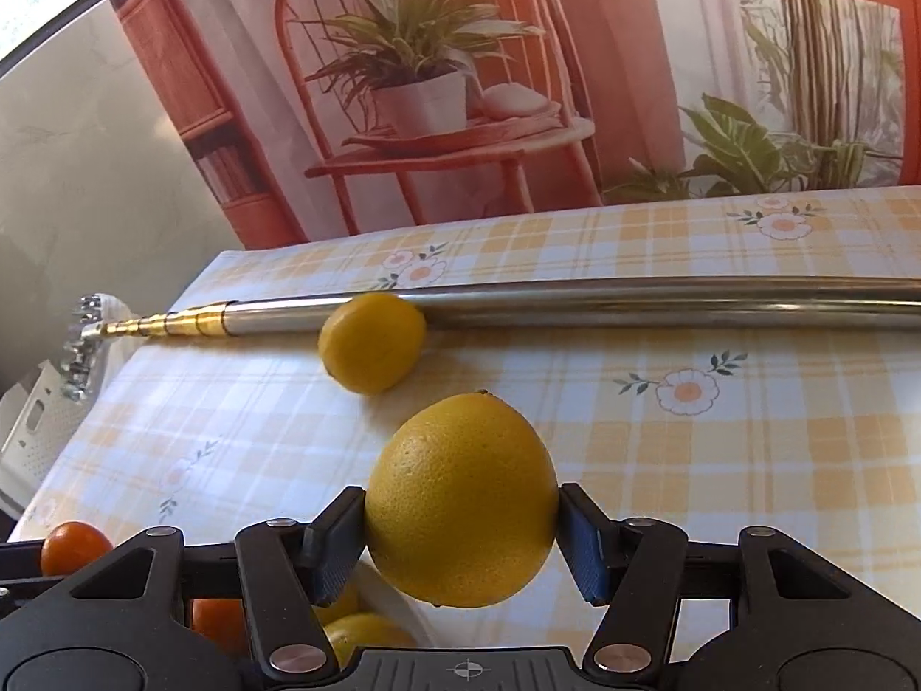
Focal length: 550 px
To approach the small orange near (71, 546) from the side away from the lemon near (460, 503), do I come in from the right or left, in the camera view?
left
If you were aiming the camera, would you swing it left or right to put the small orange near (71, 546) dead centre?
left
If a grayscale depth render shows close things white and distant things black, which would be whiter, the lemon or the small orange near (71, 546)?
the lemon
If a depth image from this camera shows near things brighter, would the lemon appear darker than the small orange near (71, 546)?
no
